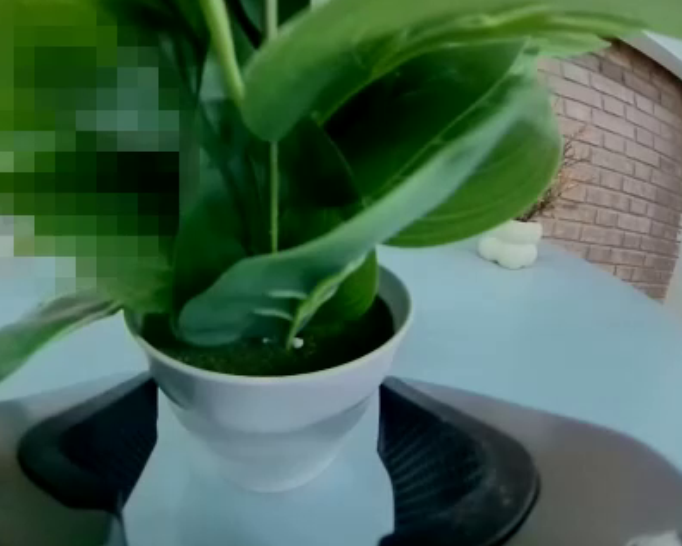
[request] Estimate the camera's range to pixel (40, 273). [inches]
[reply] 9.3 inches
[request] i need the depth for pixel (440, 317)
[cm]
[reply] 26.9 centimeters
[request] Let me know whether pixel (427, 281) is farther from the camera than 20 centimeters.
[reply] Yep
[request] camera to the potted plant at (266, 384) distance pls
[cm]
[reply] 4.9 centimeters
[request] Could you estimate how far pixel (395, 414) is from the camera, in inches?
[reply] 3.1 inches
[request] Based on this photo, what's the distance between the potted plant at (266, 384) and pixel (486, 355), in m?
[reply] 0.222 meters
